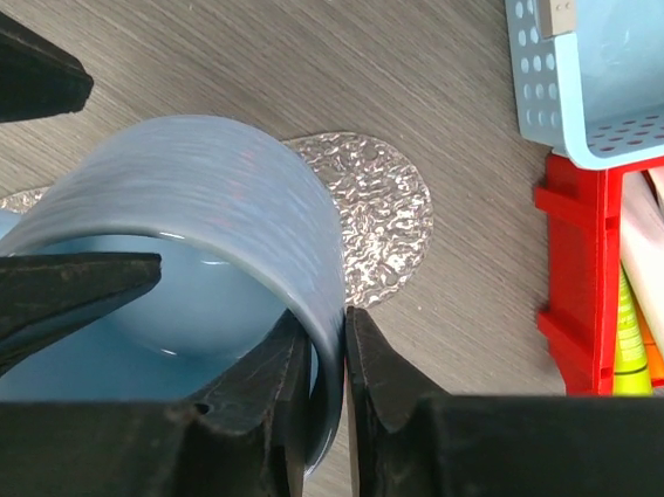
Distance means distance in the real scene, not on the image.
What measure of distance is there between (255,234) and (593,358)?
0.819 feet

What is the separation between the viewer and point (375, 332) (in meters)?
0.118

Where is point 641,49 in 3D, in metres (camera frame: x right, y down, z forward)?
(0.190, -0.122, 0.308)

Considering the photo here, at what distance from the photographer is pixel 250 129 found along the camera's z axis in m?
0.159

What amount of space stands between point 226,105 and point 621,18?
24.2 cm

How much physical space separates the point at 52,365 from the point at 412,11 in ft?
0.854

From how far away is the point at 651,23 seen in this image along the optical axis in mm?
305

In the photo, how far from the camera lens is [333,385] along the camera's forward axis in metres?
0.117

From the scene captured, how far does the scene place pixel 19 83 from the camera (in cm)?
9.8

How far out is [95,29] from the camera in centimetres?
28.1

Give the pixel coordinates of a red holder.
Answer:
(569, 270)

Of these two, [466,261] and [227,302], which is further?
[466,261]

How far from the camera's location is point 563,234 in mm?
313

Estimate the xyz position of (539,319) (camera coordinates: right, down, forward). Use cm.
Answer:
(14.4, 5.0, 34.9)

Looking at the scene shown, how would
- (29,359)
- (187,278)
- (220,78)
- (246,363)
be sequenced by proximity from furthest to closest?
(220,78)
(187,278)
(29,359)
(246,363)

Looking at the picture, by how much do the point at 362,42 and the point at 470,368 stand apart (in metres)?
0.233

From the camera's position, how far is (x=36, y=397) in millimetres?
137

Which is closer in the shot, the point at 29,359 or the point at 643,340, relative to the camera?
the point at 29,359
